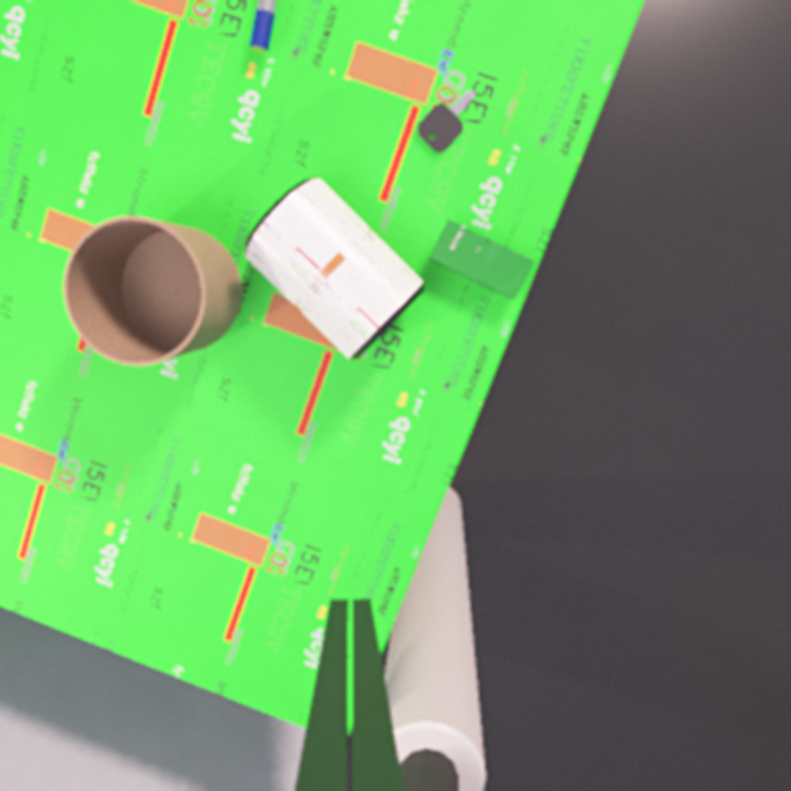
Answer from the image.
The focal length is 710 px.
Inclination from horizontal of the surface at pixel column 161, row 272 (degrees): 0°
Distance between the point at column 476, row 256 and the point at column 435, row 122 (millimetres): 100 mm
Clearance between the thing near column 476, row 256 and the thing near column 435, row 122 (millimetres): 47 mm
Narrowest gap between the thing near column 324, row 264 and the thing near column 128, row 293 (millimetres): 19 mm
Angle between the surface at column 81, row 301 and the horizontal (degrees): 90°
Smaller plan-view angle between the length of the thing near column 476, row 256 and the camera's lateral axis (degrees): 26°
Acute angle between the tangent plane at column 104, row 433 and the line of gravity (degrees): 90°
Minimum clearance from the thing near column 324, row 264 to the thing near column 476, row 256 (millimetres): 18 mm
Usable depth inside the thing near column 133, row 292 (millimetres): 82 mm
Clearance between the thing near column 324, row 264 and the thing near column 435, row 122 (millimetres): 76 mm
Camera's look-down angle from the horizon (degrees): 80°
